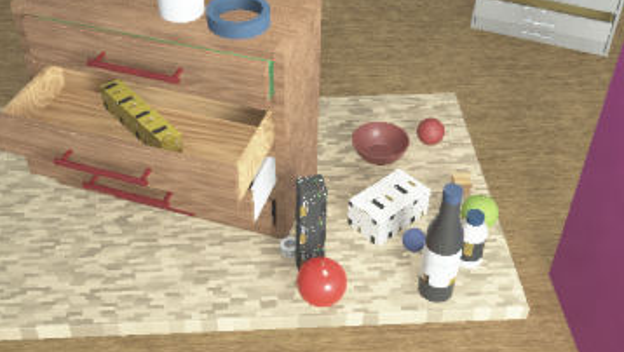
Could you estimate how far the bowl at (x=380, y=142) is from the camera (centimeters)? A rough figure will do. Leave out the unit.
163
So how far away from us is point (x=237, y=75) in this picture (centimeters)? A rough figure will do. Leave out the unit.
121
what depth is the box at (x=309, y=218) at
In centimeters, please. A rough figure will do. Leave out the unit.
128
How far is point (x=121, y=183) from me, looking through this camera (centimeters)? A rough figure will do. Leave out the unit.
133
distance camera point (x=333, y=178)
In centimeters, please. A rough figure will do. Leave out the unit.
156
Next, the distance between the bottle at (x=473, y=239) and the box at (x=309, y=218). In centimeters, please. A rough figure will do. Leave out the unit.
29
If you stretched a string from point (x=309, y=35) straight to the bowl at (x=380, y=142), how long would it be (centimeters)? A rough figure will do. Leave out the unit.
41
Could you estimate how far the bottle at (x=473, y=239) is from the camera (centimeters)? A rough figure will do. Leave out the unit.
135
